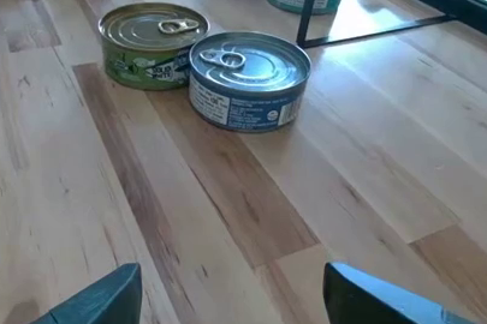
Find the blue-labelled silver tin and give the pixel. (250, 77)
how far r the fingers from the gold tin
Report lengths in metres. 0.231
